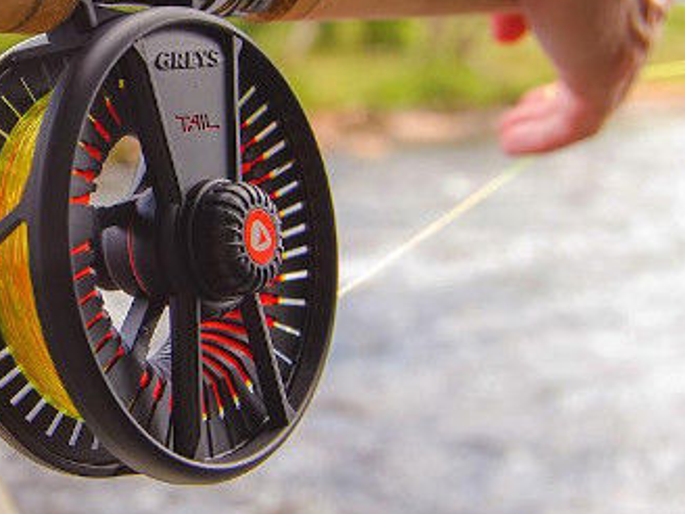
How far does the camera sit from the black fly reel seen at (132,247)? About 46.6 cm
